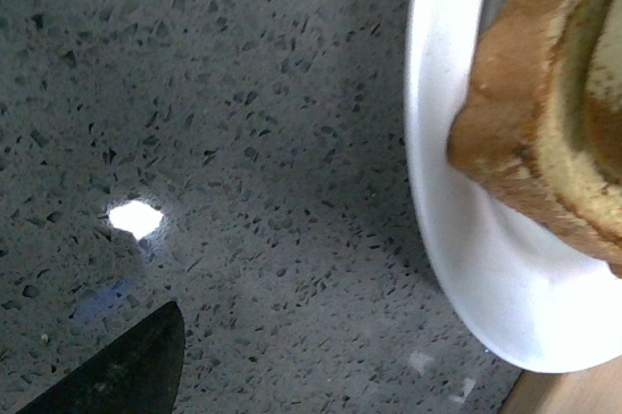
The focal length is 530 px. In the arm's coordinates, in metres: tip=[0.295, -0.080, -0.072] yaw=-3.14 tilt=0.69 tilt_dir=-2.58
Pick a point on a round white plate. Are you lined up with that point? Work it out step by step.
Round white plate: pixel (547, 307)
Where the gripper would land if lowered vertically: (300, 276)
Error right in the picture: about 0.070 m
Error up in the picture: about -0.013 m
Picture right, in the arm's axes = (cos(yaw), sin(yaw)) = (cos(-3.14), sin(-3.14)) = (-1.000, -0.002)
Picture up, in the arm's axes = (-sin(yaw), cos(yaw)) = (0.002, -1.000)
Move = error right * picture right + error up * picture up = 0.070 * (-1.000, -0.002) + (-0.013) * (0.002, -1.000) = (-0.070, 0.013) m
New position = tip + move = (0.295, -0.080) + (-0.070, 0.013) = (0.225, -0.067) m
Distance to move = sqrt((-0.070)^2 + 0.013^2) = 0.071 m
Lined up (within 0.02 m)? 0.071 >= 0.02, so no
